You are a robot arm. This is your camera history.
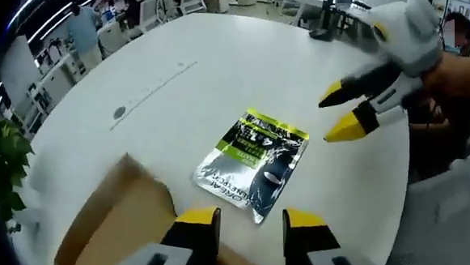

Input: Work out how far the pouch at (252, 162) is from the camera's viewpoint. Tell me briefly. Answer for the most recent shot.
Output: Roughly 242 mm.
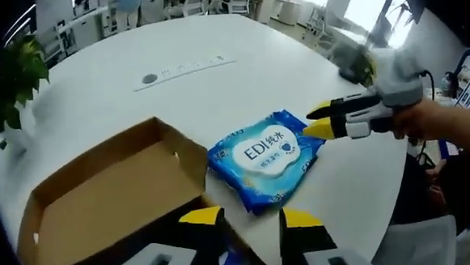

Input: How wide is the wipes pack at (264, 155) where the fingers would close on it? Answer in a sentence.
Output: It's about 117 mm across.
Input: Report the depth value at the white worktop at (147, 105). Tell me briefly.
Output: Looks like 300 mm.
